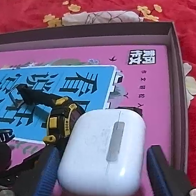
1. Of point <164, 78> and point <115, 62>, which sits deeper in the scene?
point <115, 62>
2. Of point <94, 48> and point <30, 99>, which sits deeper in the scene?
point <94, 48>
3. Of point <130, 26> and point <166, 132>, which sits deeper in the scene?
point <130, 26>
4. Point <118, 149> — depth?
11.0 cm
